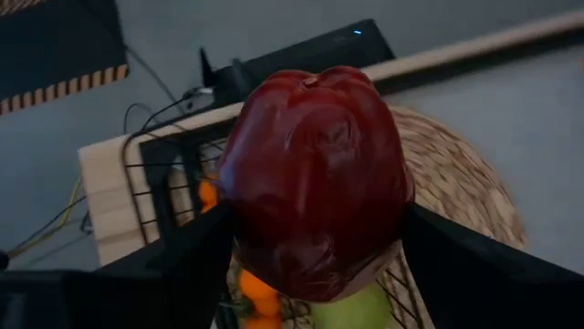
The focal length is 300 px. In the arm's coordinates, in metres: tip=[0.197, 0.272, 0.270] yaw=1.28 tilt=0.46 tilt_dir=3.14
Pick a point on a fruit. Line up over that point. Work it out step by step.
Fruit: at (317, 183)
Going straight down, the gripper lands at: (321, 218)
Offset right in the image ≈ 0.000 m
Offset up in the image ≈ 0.013 m
Image right, in the arm's axes = (cos(yaw), sin(yaw)) = (cos(1.28), sin(1.28)) = (0.287, 0.958)
Image up, in the arm's axes = (-sin(yaw), cos(yaw)) = (-0.958, 0.287)
Move = offset right × image right + offset up × image up = 0.000 × (0.287, 0.958) + 0.013 × (-0.958, 0.287) = (-0.012, 0.004) m
New position = tip + move = (0.197, 0.272) + (-0.012, 0.004) = (0.185, 0.276) m
Length of the move = √((-0.012)² + 0.004²) = 0.013 m
Lined up before moving (within 0.02 m)? 0.013 < 0.02, so yes
